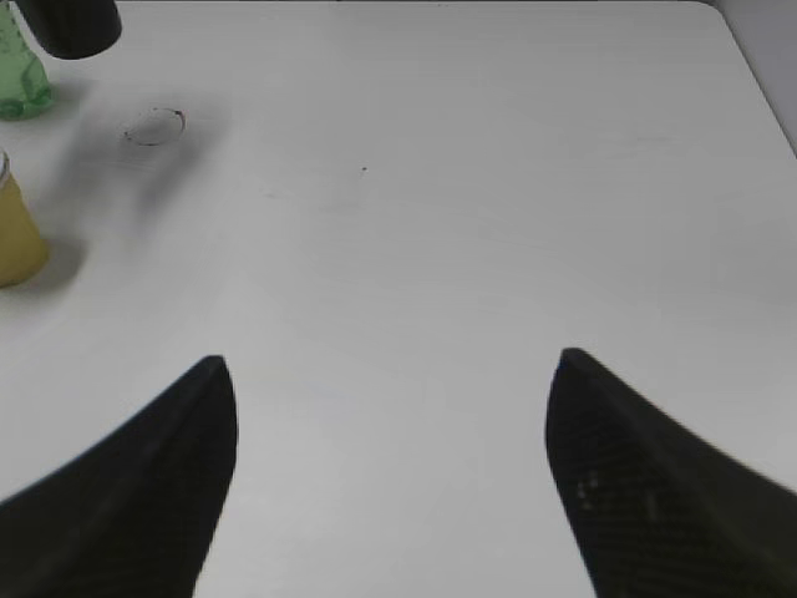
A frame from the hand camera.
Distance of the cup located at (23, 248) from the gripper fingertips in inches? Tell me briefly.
Approximately 15.3 inches.
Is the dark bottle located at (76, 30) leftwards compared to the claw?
yep
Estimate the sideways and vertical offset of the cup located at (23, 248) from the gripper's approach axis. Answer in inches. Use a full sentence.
The gripper should go 9.6 inches to the left and 3.2 inches down.
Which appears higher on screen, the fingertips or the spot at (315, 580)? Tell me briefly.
The fingertips are higher in the frame.
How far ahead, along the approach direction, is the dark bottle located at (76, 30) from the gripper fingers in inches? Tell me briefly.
13.7 inches ahead.
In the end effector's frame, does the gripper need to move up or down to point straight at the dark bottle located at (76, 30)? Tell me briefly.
Move the gripper up.
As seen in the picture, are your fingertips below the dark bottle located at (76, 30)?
Yep.
